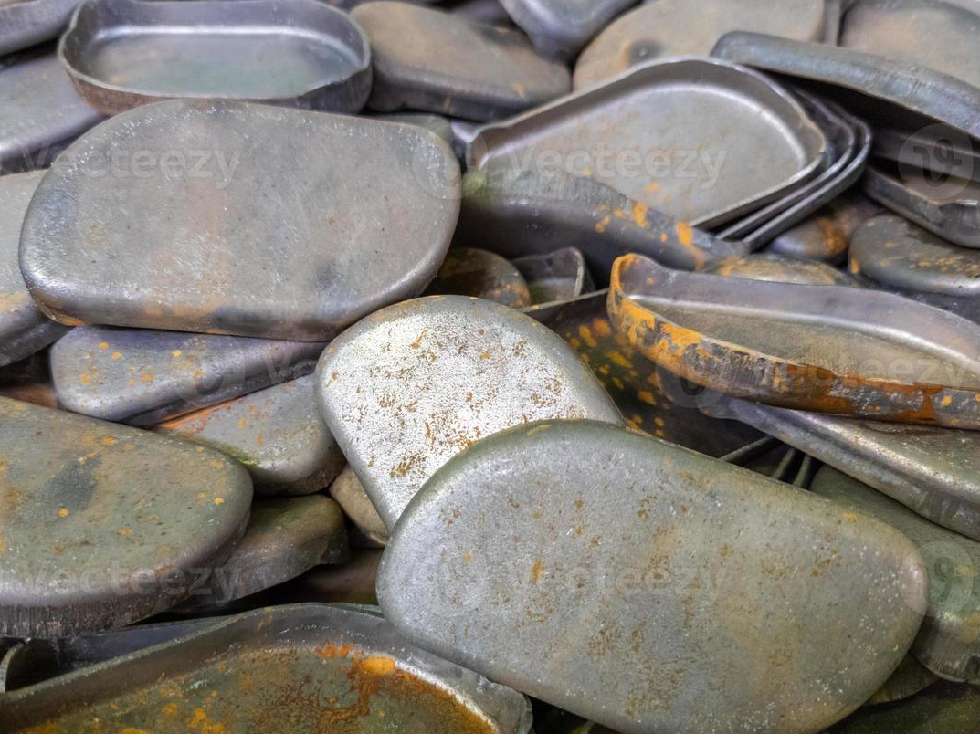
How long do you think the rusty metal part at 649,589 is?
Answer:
~5.2 inches
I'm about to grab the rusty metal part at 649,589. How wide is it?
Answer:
~2.8 inches
